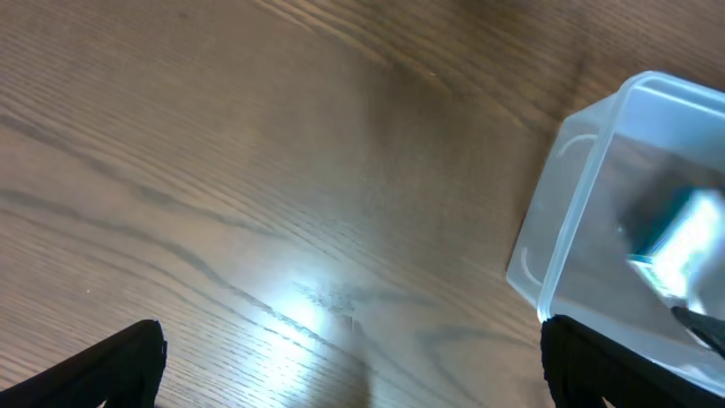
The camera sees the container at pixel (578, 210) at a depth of 9 inches.
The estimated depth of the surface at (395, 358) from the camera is 14 inches.
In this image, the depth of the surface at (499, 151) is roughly 13 inches.
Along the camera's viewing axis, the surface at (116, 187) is 13 inches out.
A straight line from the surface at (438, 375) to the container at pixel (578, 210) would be 8 inches long.
